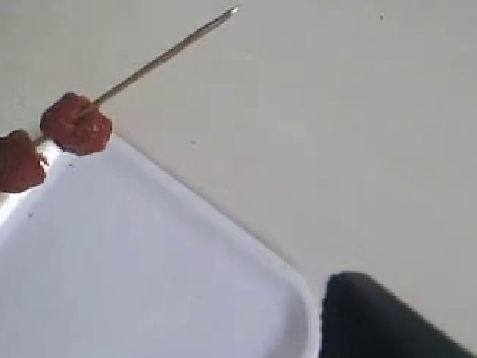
**Which horizontal direction in the frame leads the skewer located at (223,18) to the white tray located at (145,338)?**
Left.

**Which way, up or down in the image, would the white tray located at (145,338) have to slide to end up at the skewer located at (223,18)?**
Up.

